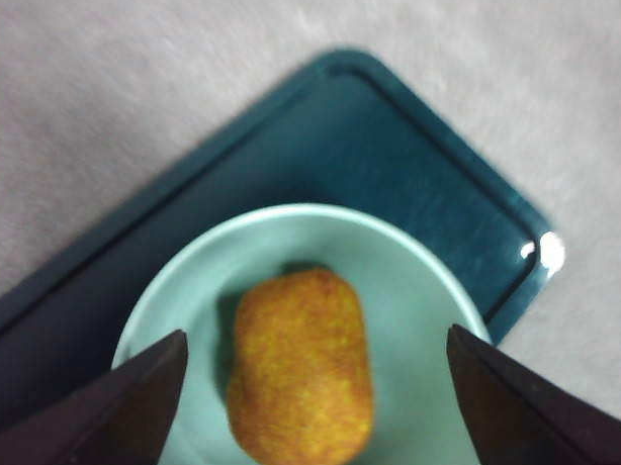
What distance separates the spot at (230,32) from the camera?
9.9 in

the camera and the brown kiwifruit seen at (302,368) less than 10 in apart?
yes

What's the z-distance of the spot at (260,353) from the camera?
6.4 in

Quick sanity check: the spot at (520,69) more than 8 in out from the camera?
yes

